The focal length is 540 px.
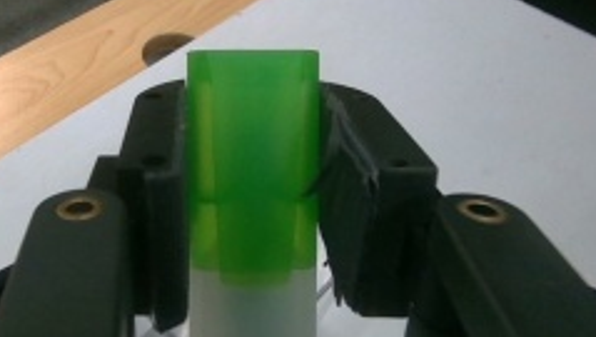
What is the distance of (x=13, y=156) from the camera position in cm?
30.3

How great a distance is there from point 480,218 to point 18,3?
158.8 cm

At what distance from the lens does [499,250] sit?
0.074 metres

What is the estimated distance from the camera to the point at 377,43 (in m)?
0.432

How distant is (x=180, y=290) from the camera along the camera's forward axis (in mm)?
83

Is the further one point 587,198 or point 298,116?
point 587,198

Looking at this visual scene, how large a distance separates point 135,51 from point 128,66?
0.017m

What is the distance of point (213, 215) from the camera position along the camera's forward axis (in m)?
0.092

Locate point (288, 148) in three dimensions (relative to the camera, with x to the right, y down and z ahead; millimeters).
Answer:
(-2, -3, 95)

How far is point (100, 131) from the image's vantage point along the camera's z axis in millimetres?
328

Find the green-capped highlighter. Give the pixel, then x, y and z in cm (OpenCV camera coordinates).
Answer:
[253,255], at (-0.8, 1.5, 9.3)

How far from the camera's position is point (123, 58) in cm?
40.0

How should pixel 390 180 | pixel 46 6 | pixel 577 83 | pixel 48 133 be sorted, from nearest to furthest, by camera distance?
pixel 390 180 < pixel 48 133 < pixel 577 83 < pixel 46 6

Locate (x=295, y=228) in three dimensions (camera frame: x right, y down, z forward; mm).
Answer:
(-1, 10, 96)

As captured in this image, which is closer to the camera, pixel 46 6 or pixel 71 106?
pixel 71 106

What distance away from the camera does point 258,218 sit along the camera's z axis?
0.093 m

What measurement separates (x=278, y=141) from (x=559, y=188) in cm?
32.1

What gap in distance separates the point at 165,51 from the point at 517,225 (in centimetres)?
37.2
